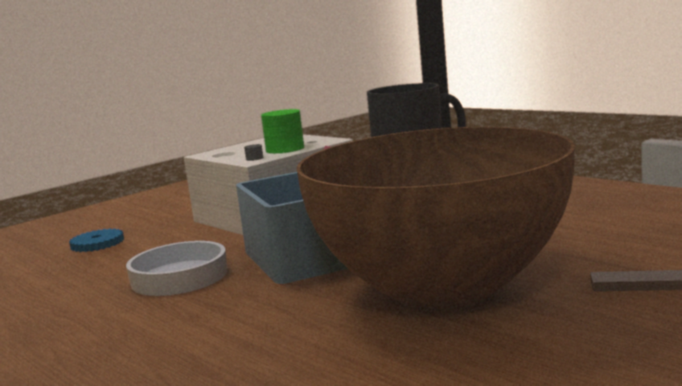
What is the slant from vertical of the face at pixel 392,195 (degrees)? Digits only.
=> 2
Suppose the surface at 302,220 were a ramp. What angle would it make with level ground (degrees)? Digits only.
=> 90
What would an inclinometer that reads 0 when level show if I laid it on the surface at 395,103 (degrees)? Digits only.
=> 90
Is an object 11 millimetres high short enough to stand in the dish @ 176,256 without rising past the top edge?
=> yep
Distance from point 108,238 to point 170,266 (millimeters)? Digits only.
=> 120
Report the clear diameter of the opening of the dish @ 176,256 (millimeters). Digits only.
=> 74
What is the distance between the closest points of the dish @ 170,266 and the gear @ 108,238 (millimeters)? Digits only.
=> 101
